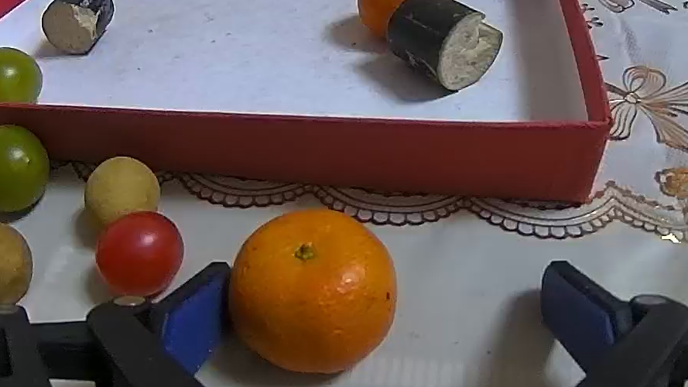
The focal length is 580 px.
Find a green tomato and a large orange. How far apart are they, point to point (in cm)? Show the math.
Green tomato: at (8, 166), depth: about 17.3 cm
Large orange: at (313, 284), depth: about 11.5 cm
Gap in the image plane: about 12.2 cm
Depth gap = 17.3 - 11.5 = 5.8 cm
Distance = sqrt(gap in the image plane^2 + depth gap^2) = sqrt(12.2^2 + 5.8^2) = 13.5 cm
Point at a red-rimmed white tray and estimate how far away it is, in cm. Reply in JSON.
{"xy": [235, 57], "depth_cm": 26.5}
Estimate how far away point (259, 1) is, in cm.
31.3
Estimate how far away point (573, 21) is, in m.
0.232
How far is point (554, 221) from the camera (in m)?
0.180
